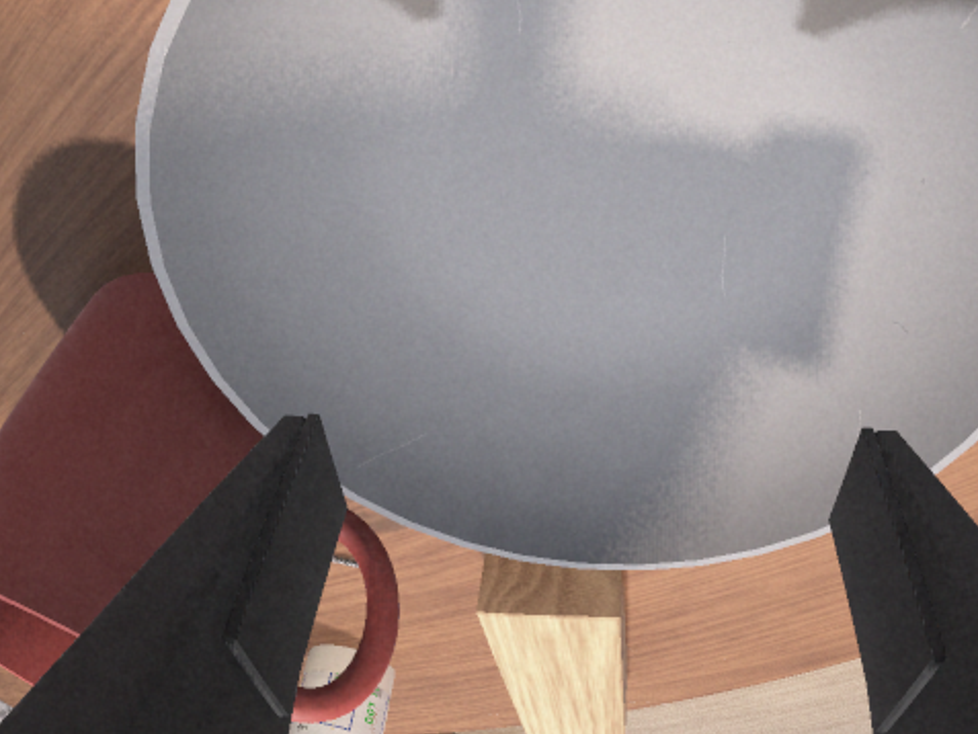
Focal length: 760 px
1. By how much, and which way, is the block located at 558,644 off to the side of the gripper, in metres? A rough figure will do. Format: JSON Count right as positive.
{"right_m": -0.01}
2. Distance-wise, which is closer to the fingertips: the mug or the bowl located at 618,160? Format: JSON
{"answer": "bowl"}
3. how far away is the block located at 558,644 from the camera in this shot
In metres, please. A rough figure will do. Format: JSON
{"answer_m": 0.24}
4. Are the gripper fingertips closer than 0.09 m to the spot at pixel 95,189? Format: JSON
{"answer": false}
